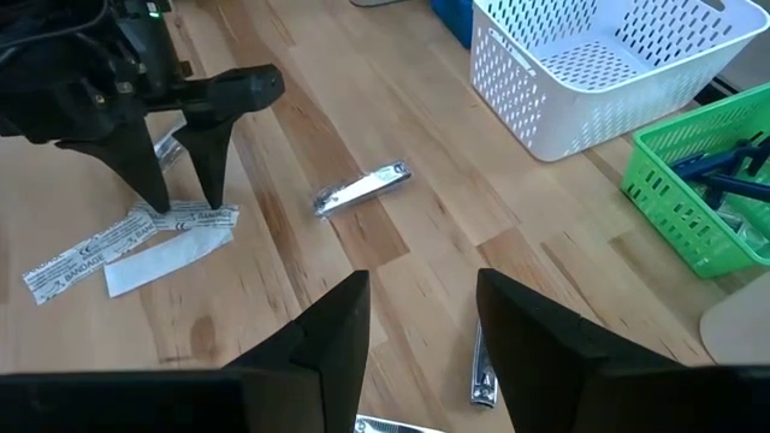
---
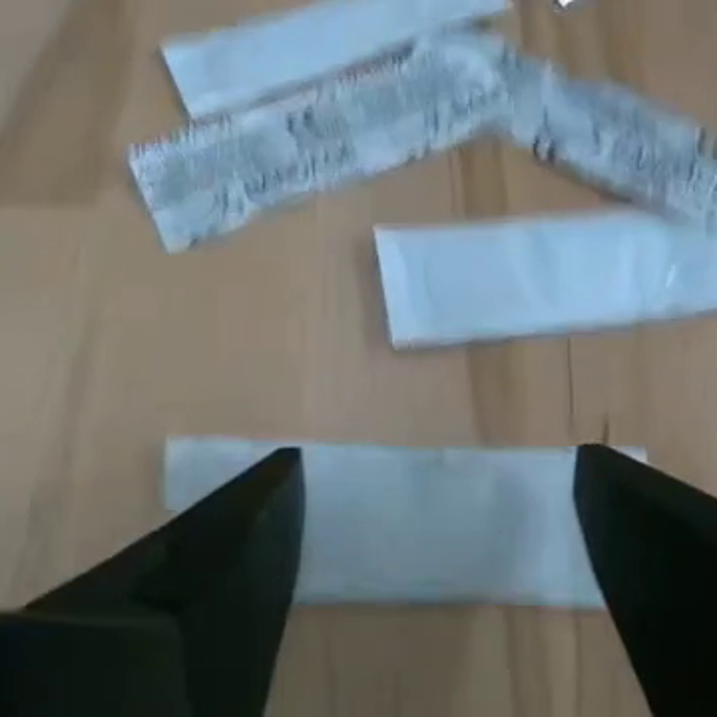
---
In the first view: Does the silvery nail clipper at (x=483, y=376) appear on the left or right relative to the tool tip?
Pretty sure it's right.
